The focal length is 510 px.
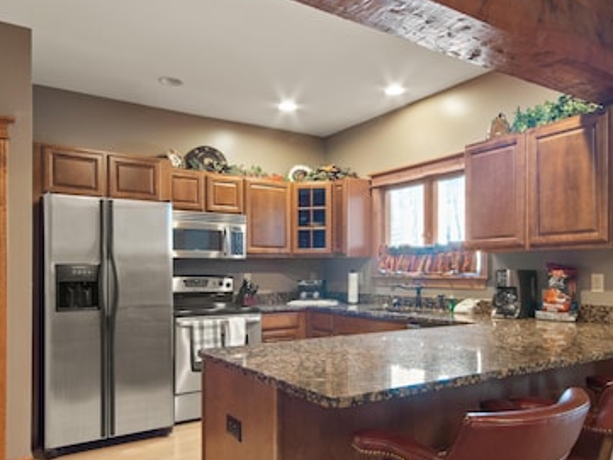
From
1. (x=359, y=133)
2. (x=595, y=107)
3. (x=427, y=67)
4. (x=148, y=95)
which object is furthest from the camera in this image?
(x=359, y=133)

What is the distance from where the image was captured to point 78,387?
11.8 ft

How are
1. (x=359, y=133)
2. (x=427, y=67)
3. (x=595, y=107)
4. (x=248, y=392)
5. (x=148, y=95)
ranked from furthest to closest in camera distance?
(x=359, y=133), (x=148, y=95), (x=427, y=67), (x=595, y=107), (x=248, y=392)

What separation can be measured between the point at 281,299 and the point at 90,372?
2265 mm

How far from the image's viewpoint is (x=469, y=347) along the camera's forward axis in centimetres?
211

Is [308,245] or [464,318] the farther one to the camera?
[308,245]

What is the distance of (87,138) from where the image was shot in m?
4.66

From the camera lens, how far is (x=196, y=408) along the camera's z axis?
418 centimetres

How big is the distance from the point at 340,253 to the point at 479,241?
177cm

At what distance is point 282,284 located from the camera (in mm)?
5559

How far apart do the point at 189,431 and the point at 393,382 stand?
3053mm

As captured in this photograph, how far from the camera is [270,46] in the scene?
3679 millimetres

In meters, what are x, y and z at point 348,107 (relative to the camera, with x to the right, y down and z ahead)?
(0.42, -1.17, 5.01)

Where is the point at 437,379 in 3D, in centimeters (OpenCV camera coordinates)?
(39, 45, 148)

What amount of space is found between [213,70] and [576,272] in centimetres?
303

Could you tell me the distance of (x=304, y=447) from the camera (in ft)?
5.17

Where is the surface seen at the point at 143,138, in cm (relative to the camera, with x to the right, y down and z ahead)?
(-154, -86, 494)

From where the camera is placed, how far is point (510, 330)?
272cm

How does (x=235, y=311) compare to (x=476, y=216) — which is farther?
(x=235, y=311)

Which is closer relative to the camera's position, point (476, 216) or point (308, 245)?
point (476, 216)

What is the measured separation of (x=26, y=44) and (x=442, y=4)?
2711mm

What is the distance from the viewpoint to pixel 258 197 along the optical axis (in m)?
5.06

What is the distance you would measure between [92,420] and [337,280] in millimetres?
2874
